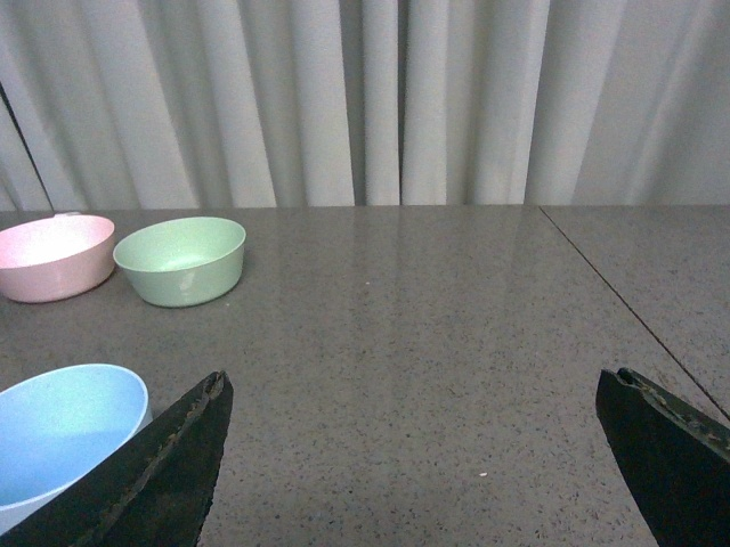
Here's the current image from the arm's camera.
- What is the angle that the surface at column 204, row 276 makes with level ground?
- ~75 deg
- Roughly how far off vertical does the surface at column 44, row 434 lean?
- ~10 deg
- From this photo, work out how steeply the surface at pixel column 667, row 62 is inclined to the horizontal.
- ~85 deg
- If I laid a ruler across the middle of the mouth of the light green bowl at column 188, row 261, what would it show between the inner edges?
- ~11.3 cm
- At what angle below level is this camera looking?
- ~29 deg
